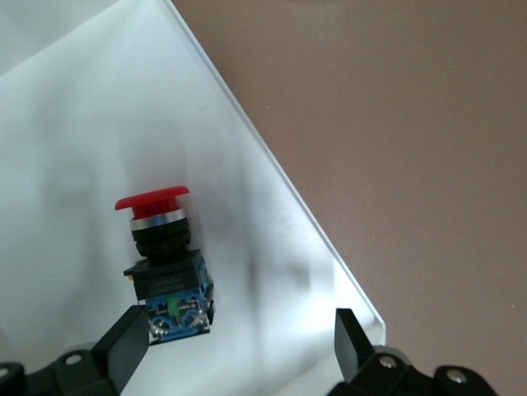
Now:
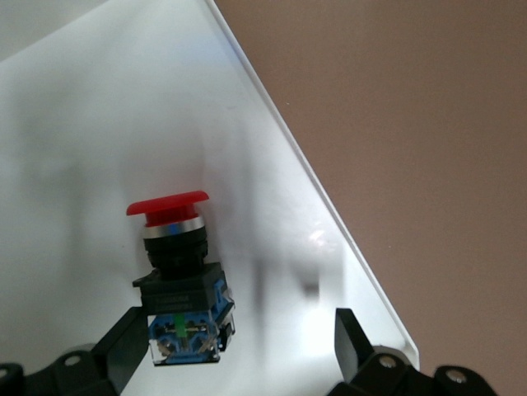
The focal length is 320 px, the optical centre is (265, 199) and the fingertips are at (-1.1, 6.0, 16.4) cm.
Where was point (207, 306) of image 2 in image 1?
[197, 284]
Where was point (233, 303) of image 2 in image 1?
[213, 284]
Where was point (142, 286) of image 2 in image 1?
[133, 274]
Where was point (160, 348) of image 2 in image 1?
[155, 328]
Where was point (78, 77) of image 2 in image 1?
[67, 85]
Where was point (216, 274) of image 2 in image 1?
[199, 258]
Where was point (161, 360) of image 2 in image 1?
[156, 339]
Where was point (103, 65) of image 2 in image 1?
[88, 74]
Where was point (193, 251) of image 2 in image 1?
[178, 239]
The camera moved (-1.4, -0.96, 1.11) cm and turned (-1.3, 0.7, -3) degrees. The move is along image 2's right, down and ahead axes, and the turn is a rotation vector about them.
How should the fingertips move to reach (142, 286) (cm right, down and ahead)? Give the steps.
In image 1: (133, 274)
Lens distortion: small
With the camera's turn undone = (133, 274) rotated by (1.3, -0.7, 3) degrees = (125, 260)
Shift in y = 260 - 286 = -26 px
Pixels from centre = 260 - 199 = 61 px
Depth = (focal length · move down - pixels from centre · move ahead) / shift = (320 · (-0.96) - 61 · 1.11) / (-26) = (-307.2 - 67.71) / (-26) = -374.91 / (-26) = 14.4 cm
Right of the camera = (x - centre x) · depth / focal length = (142 - 265) · 14.4 / 320 = -5.5 cm
Down from the camera = (y - centre y) · depth / focal length = (286 - 199) · 14.4 / 320 = 3.9 cm
From the fingertips = (right, down, depth) - fingertips = (-5.5, 3.9, 14.4) - (-1.1, 6.0, 16.4) = (-4.4, -2.1, -2.0) cm
Would closing now pinch that exact spot? no
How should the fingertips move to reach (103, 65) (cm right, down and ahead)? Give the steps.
In image 1: (88, 74)
Lens distortion: small
With the camera's turn undone = (88, 74) rotated by (1.3, -0.7, 3) degrees = (88, 55)
Shift in x = 88 - 103 = -15 px
Pixels from centre = 88 - 265 = -177 px
Depth = (focal length · move right - pixels from centre · move ahead) / shift = (320 · (-1.4) - (-177) · 1.11) / (-15) = (-448 - (-196.47)) / (-15) = -251.53 / (-15) = 16.8 cm
Right of the camera = (x - centre x) · depth / focal length = (103 - 265) · 16.8 / 320 = -8.5 cm
Down from the camera = (y - centre y) · depth / focal length = (65 - 199) · 16.8 / 320 = -7.0 cm
From the fingertips = (right, down, depth) - fingertips = (-8.5, -7.0, 16.8) - (-1.1, 6.0, 16.4) = (-7.4, -13.0, 0.4) cm
Would closing now pinch that exact spot? no
